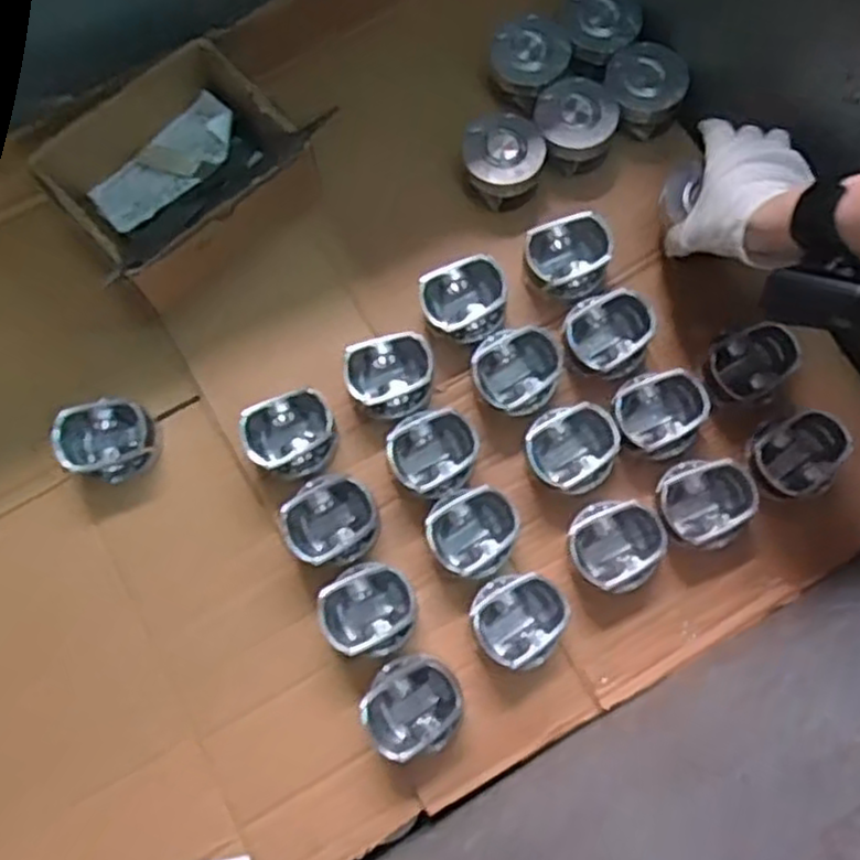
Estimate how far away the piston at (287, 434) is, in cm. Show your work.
Opposite edges: (239, 434), (336, 434)
Real size ≈ 8.2 cm
Size in the image = 336 - 239 = 97 px
Focal length ≈ 800 px
Depth = focal length · real size / size in the image = 800 · 8.2 / 97 = 67.6 cm
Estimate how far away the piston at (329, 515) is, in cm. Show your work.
Opposite edges: (279, 521), (379, 521)
Real size ≈ 8.3 cm
Size in the image = 379 - 279 = 100 px
Depth = focal length · real size / size in the image = 800 · 8.3 / 100 = 66.4 cm
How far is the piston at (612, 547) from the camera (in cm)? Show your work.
Opposite edges: (568, 547), (667, 547)
Real size ≈ 8.3 cm
Size in the image = 667 - 568 = 99 px
Depth = focal length · real size / size in the image = 800 · 8.3 / 99 = 67.1 cm
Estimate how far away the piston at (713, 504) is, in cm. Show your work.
Opposite edges: (656, 502), (759, 502)
Real size ≈ 8.6 cm
Size in the image = 759 - 656 = 103 px
Depth = focal length · real size / size in the image = 800 · 8.6 / 103 = 66.8 cm
